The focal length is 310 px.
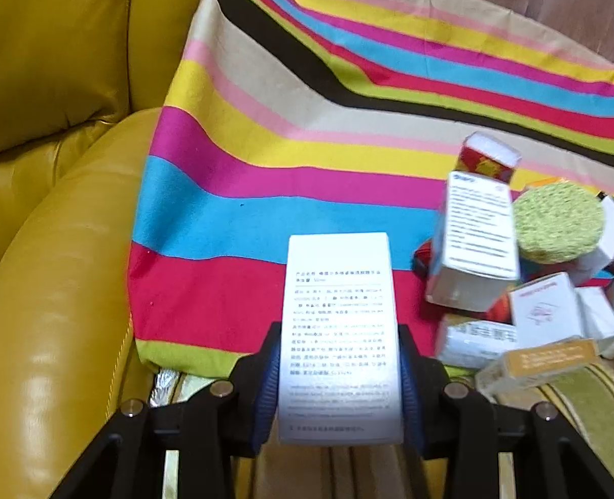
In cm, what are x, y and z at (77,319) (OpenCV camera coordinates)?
(-17.4, 5.1, 18.4)

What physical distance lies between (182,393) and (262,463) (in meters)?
0.072

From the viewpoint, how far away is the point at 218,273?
22.0cm

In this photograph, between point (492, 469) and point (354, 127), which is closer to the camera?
point (492, 469)

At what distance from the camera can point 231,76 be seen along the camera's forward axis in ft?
0.871

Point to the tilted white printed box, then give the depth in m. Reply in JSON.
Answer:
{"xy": [339, 334], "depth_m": 0.106}

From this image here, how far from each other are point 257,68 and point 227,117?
0.236 ft

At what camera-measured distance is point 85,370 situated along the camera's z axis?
0.530ft

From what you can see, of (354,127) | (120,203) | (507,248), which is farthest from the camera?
(354,127)

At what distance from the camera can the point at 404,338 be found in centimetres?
10.2

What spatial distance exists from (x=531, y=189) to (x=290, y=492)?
0.262m

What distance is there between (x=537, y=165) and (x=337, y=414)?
0.387 metres

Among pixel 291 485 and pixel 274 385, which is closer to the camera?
pixel 274 385

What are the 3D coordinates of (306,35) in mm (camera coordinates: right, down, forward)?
(-8, -274, 334)

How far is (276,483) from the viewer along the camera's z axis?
13.8cm

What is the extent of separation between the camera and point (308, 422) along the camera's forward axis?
9.2 centimetres

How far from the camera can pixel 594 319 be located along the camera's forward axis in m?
0.138

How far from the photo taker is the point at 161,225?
227 millimetres
